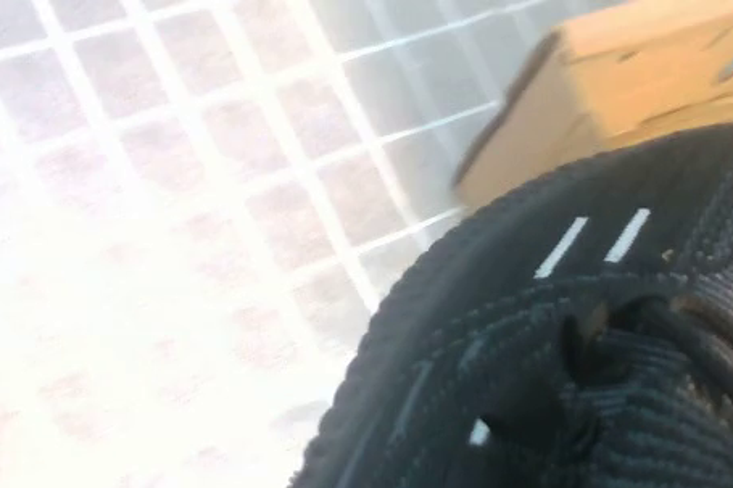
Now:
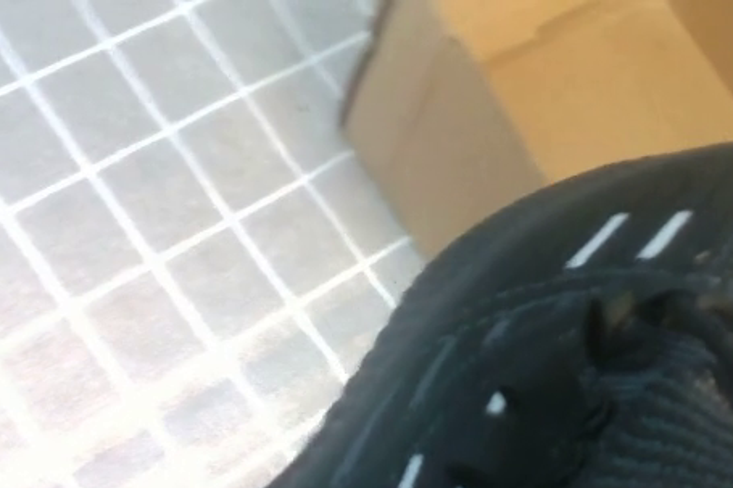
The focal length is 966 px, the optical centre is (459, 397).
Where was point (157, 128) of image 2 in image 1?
[290, 165]
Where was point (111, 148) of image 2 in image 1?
[248, 178]
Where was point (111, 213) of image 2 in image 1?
[241, 234]
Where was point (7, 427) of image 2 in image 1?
[120, 414]
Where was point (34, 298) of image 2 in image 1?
[162, 301]
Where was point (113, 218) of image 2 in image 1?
[241, 239]
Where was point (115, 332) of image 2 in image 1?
[229, 342]
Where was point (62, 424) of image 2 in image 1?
[170, 418]
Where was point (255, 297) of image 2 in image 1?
[358, 328]
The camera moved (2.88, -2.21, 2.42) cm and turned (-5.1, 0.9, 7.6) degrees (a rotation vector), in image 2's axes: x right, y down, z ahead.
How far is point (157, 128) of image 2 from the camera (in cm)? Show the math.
Match in image 1: (290, 165)
Lens distortion: small
With the camera's turn undone = (290, 165) rotated by (5.1, -0.9, -7.6) degrees = (234, 98)
Shift in x = 234 - 157 = 77 px
Pixels from centre = 234 - 459 = -225 px
Depth = (focal length * move right - pixels from centre * move ahead) / shift = (966 * 2.88 - (-225) * 2.42) / 77 = (2782.08 - (-544.5)) / 77 = 3326.58 / 77 = 43.2 cm
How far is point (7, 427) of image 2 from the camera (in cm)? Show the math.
Match in image 1: (120, 414)
Lens distortion: small
With the camera's turn undone = (120, 414) rotated by (5.1, -0.9, -7.6) degrees = (102, 374)
Shift in x = 102 - 7 = 95 px
Pixels from centre = 102 - 459 = -357 px
Depth = (focal length * move right - pixels from centre * move ahead) / shift = (966 * 2.88 - (-357) * 2.42) / 95 = (2782.08 - (-863.94)) / 95 = 3646.02 / 95 = 38.4 cm
